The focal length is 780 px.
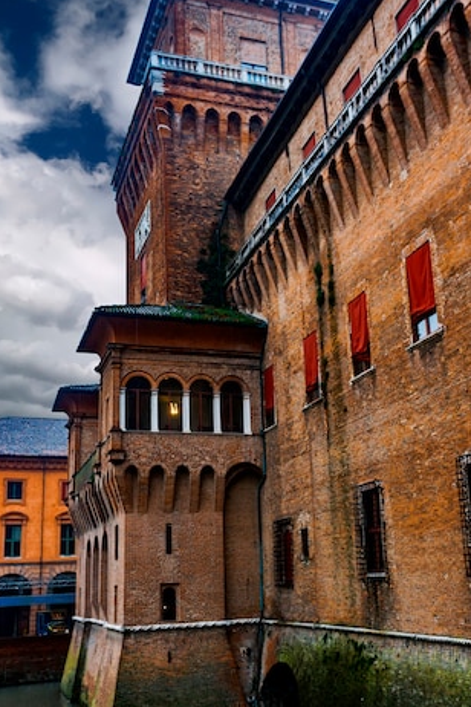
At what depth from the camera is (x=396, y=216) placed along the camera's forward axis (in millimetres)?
16025

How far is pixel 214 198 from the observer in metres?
28.5

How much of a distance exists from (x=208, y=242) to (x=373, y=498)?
554 inches

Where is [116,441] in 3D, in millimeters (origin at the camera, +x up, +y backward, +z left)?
(-2409, -21308, 3236)

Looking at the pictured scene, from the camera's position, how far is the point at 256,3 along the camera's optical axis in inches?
1261

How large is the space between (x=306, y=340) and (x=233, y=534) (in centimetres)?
631

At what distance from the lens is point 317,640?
58.9 ft

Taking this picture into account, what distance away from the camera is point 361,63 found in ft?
62.5

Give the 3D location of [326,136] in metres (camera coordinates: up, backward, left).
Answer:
(5.06, -18.43, -2.14)

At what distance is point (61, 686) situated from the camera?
95.1 feet

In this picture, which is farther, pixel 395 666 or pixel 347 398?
pixel 347 398

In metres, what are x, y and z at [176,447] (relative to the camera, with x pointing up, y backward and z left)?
(-2.65, -21.90, 1.66)

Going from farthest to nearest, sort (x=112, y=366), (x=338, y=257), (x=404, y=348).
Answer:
1. (x=112, y=366)
2. (x=338, y=257)
3. (x=404, y=348)

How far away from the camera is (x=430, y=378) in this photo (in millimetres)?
14301

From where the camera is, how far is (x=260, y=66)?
31909 millimetres

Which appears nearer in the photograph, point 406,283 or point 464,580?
point 464,580

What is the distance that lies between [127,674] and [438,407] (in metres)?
11.3

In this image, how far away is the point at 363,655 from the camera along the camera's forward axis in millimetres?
15684

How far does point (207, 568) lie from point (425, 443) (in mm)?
9430

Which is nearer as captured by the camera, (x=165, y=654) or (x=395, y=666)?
(x=395, y=666)

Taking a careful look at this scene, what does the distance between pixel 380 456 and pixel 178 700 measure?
29.3 feet

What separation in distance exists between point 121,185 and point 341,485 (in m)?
21.2

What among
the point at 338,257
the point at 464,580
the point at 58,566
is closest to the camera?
the point at 464,580
